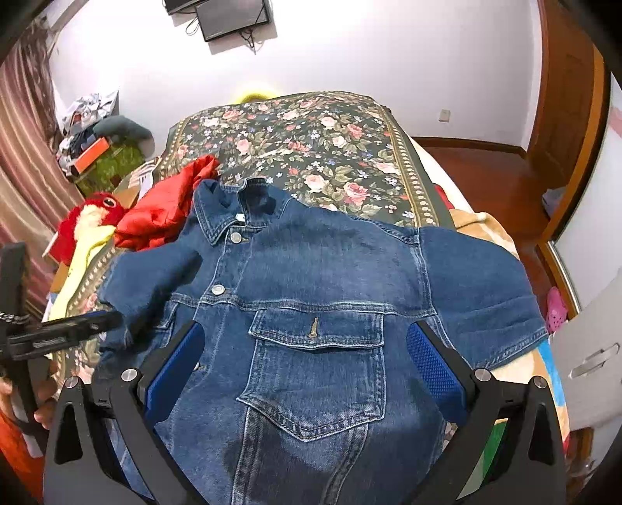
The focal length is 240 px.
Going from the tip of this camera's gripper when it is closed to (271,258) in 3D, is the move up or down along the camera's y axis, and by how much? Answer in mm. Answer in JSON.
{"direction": "up", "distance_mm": 35}

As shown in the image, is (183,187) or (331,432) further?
(183,187)

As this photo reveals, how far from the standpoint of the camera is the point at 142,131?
1268mm

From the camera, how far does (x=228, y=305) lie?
25.2 centimetres

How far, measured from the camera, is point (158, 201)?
46.6 centimetres

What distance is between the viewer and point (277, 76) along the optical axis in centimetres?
113.8

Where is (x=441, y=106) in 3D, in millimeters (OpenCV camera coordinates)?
(935, -1029, 1187)

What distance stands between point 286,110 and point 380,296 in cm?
67.7

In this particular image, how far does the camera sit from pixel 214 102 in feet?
4.10

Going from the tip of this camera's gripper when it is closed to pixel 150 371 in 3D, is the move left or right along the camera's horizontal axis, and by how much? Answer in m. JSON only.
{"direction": "left", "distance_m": 0.056}

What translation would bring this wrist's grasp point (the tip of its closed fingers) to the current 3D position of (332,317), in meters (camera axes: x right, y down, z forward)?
(0.028, 0.023, 0.104)

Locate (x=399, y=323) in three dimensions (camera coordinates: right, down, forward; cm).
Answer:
(10.0, 6.8, 23.0)

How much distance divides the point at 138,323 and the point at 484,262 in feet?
1.46

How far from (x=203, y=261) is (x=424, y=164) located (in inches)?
20.09

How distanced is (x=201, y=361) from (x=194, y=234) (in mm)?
223

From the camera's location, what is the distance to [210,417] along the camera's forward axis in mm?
131

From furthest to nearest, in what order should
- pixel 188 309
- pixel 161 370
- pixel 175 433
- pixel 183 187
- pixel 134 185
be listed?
pixel 134 185, pixel 183 187, pixel 188 309, pixel 175 433, pixel 161 370

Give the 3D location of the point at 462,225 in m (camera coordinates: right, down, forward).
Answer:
(0.244, -0.050, 0.306)

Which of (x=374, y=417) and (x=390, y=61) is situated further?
(x=390, y=61)

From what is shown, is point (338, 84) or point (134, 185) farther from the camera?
point (338, 84)

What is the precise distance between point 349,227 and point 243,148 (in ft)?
1.55

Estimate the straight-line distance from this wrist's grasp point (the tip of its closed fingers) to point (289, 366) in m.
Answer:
0.09

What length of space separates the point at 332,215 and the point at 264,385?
0.23 m

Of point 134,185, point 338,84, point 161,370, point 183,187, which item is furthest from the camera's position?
point 338,84

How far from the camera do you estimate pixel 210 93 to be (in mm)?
1191

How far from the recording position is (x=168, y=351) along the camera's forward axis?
0.08m

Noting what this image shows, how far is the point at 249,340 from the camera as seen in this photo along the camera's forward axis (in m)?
0.22
